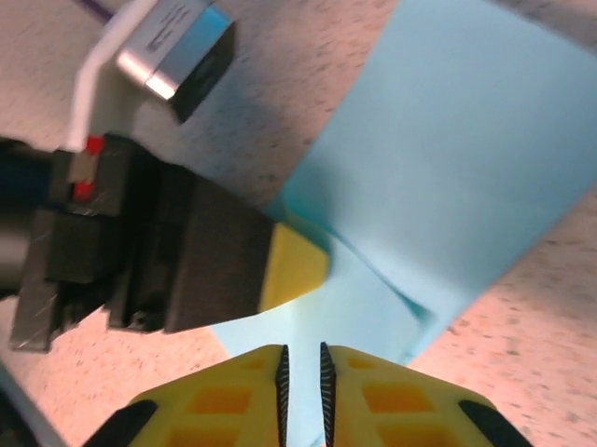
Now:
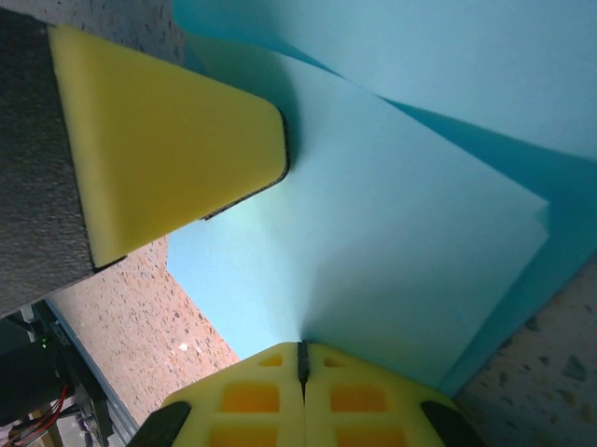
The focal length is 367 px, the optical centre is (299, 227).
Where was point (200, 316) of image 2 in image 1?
hidden
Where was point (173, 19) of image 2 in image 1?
[266, 203]
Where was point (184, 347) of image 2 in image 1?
hidden
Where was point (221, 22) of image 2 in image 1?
[300, 221]
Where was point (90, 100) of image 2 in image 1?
[284, 274]
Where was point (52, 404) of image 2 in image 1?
out of view
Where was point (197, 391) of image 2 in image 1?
on the gripper
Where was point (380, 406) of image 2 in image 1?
on the gripper
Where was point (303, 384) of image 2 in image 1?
on the gripper
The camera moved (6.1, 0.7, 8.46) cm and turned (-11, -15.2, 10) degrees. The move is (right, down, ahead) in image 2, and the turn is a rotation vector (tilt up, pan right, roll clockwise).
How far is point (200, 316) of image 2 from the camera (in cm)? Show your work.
Same point in image 1: hidden, so can't triangulate
Depth by eye ≈ 13.4 cm
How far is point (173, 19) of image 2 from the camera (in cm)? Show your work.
Same point in image 1: (266, 203)
Lens distortion: small
Without the rotation = (266, 203) rotated by (11, 15.2, -10) degrees = (354, 127)
Disparity in x = 354 - 173 = 181 px
Pixels from centre = 354 - 299 = 55 px
Depth = (focal length · move right - pixels from centre · move ahead) / disparity = (367 · 6.1 - 55 · 8.46) / 181 = (2238.7 - 465.3) / 181 = 1773.4 / 181 = 9.8 cm
